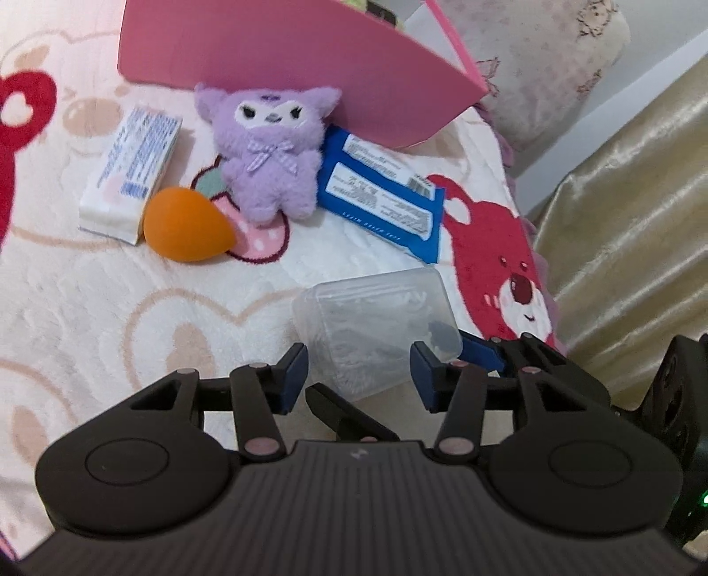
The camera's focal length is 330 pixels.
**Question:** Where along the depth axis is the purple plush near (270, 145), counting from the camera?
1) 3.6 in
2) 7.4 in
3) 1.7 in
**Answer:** 2

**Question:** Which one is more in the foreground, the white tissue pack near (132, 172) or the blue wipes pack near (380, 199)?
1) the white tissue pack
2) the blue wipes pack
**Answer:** 1

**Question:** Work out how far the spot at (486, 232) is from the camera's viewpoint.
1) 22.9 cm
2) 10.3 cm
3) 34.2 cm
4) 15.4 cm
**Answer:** 3

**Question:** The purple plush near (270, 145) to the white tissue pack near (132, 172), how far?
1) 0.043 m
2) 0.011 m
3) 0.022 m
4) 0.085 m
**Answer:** 4

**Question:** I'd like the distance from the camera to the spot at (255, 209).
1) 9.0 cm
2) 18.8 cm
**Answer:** 2

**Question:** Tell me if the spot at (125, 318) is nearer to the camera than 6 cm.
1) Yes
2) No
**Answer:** 2

